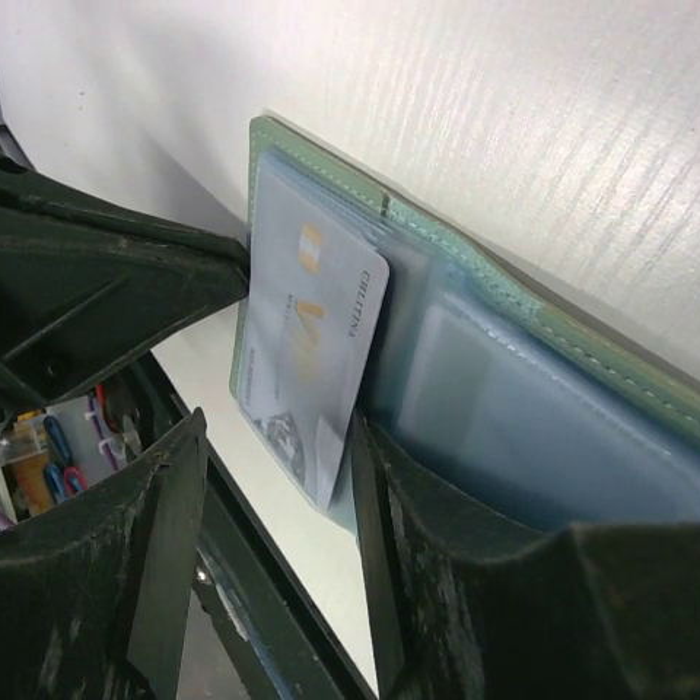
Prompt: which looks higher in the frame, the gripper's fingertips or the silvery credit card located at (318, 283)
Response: The silvery credit card located at (318, 283).

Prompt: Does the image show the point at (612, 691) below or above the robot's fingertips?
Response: Below.

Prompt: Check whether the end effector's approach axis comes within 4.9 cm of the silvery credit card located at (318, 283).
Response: Yes.

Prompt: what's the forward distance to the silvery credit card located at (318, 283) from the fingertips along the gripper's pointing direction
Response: 2.3 cm.

